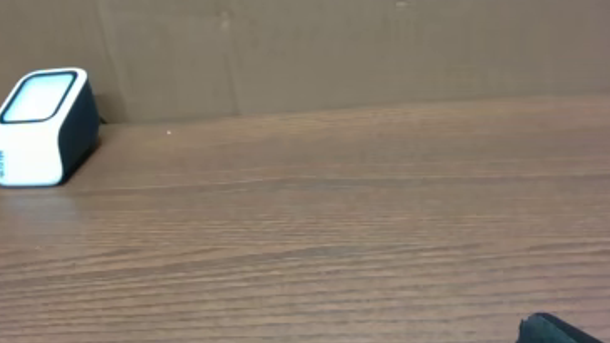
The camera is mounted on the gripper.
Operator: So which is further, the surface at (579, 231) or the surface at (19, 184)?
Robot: The surface at (19, 184)
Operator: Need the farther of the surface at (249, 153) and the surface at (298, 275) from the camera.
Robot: The surface at (249, 153)
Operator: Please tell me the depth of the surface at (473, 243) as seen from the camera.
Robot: 15.8 inches
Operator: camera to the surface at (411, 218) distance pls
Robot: 17.1 inches
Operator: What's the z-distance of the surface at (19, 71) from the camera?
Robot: 26.0 inches
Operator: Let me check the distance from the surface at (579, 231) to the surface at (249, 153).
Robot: 11.9 inches
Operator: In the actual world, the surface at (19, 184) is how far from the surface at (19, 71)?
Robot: 7.7 inches
